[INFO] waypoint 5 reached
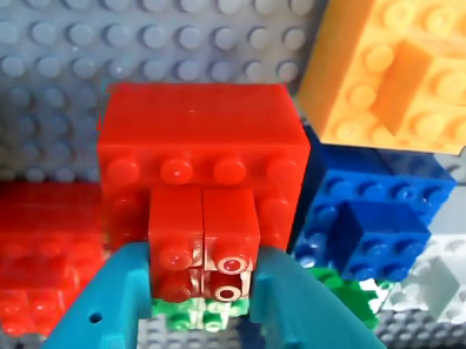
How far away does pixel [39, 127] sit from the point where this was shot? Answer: 9 cm
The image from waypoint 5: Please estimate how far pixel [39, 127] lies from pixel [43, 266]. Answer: 3 cm
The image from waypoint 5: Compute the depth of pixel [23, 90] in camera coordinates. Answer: 8 cm
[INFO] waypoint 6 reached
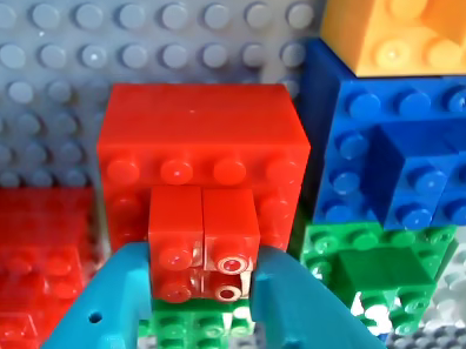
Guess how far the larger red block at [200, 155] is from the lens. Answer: 6 cm
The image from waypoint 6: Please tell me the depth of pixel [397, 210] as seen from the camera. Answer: 7 cm
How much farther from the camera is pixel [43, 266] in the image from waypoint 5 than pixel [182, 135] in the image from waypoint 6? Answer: 3 cm
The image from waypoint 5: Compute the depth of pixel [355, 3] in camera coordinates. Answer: 7 cm
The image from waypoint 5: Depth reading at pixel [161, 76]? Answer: 9 cm
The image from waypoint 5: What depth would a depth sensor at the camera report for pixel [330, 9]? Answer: 8 cm
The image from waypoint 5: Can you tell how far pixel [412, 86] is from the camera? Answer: 7 cm
